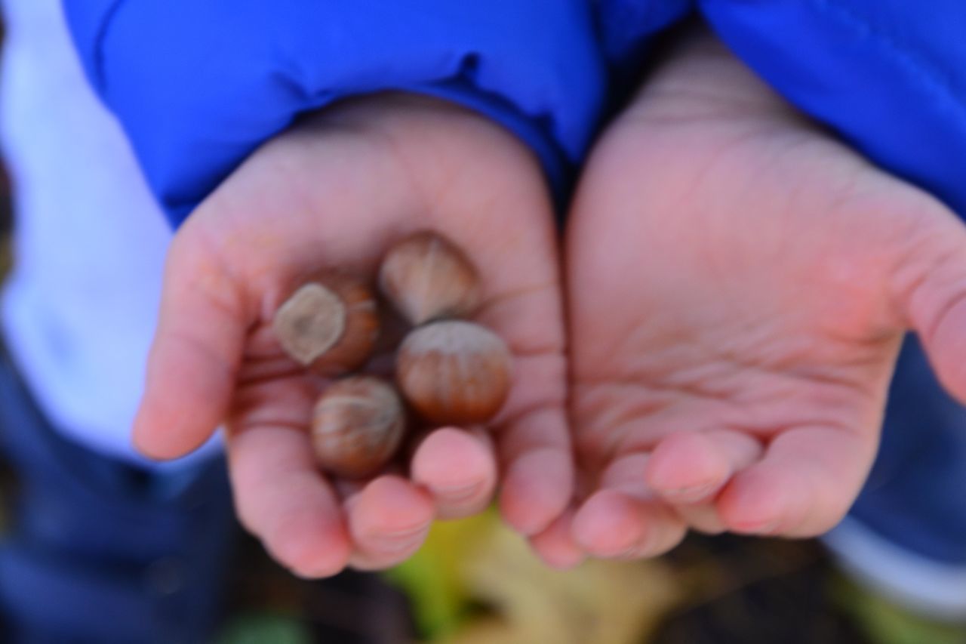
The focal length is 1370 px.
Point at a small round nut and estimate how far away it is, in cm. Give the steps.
Position in the image: (454, 372)
Opposite edges: (396, 358), (509, 385)
Apparent size = √((509 − 396)² + (385 − 358)²) = 116 px
Physical size ≈ 1.9 cm
Distance = focal length × physical size ÷ apparent size = 1370 × 1.9 ÷ 116 = 22.4 cm
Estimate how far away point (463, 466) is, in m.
0.199
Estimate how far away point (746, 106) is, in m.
0.254
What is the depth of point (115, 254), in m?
0.266
